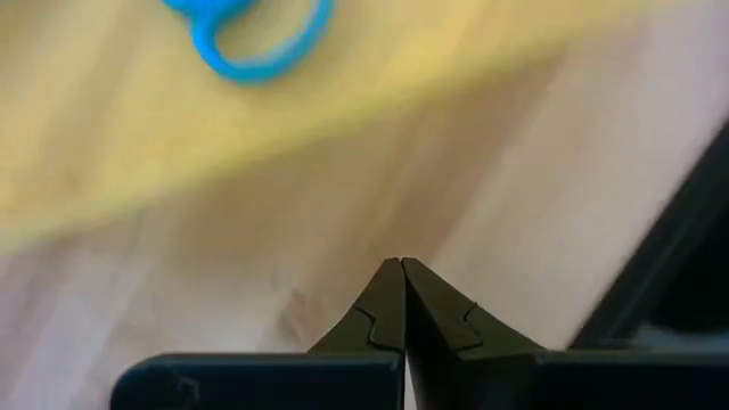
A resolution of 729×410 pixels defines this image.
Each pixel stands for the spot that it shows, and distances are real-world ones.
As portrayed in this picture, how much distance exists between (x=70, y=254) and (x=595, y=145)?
0.191m

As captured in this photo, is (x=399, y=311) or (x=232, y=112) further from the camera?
(x=232, y=112)

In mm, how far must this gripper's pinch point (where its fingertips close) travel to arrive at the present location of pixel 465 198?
42

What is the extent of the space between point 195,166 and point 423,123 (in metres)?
0.079

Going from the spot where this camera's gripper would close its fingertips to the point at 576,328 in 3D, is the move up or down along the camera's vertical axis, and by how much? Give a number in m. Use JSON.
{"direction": "down", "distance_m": 0.029}

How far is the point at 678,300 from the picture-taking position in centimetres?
14.8

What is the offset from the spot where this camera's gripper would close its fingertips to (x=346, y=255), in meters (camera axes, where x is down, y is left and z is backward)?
(-0.002, 0.018, -0.023)

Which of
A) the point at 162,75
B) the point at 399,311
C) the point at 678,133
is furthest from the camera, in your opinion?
the point at 678,133

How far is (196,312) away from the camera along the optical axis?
13.0 cm

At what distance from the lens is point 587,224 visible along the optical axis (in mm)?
141

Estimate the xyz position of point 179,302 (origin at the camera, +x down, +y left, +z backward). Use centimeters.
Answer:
(3.3, 6.6, -12.9)

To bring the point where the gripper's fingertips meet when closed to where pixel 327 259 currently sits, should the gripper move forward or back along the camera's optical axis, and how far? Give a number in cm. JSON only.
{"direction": "forward", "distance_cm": 2.2}

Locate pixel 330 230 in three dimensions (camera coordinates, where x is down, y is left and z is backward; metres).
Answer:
(0.008, 0.013, -0.131)

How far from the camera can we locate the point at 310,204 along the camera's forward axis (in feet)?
0.422

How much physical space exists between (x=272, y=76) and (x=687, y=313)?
18.6 cm

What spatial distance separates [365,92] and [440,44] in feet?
0.101

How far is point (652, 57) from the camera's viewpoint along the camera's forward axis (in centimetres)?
13.5

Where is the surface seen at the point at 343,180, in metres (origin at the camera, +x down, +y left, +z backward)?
(-0.010, 0.008, -0.129)

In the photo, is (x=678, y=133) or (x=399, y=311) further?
(x=678, y=133)

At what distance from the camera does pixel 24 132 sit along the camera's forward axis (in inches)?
4.57

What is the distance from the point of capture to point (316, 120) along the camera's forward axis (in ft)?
0.410

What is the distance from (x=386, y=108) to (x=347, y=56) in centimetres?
2.2

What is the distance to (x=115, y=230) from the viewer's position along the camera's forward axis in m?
0.123

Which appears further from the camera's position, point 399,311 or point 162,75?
point 162,75

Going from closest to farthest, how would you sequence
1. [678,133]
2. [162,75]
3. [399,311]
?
1. [399,311]
2. [162,75]
3. [678,133]

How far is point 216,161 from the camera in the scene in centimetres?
12.3

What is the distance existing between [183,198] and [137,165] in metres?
0.018
